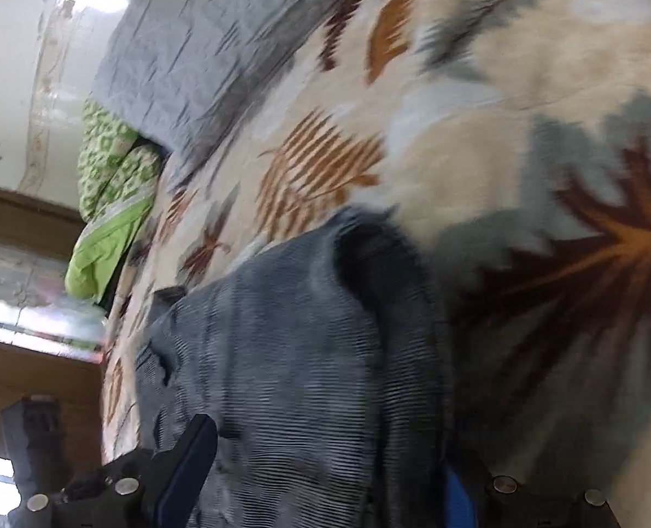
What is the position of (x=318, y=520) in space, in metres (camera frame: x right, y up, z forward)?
(-0.001, -0.081, 0.085)

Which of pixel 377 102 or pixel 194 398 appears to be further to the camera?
pixel 377 102

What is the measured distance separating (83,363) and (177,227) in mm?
873

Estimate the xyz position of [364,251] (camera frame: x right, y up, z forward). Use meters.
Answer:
(0.012, 0.004, 0.106)

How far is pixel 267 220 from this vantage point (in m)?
0.270

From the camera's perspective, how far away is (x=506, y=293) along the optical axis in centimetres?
10.3

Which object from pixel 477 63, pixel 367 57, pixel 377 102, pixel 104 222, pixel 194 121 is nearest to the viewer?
pixel 477 63

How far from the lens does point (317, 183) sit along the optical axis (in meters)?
0.232

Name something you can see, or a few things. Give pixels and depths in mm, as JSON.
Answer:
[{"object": "pants", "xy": [293, 356], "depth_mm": 112}]

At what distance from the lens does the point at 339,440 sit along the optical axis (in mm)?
94

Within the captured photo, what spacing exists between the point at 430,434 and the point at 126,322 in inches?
27.72

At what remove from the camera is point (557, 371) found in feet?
0.269

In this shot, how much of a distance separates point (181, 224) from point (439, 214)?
1.499ft

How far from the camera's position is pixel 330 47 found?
0.310 metres

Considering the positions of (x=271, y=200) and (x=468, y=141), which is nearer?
(x=468, y=141)

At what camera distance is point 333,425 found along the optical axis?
9.7 centimetres

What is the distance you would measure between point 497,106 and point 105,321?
1.346m

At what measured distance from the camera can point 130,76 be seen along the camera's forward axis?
457 mm
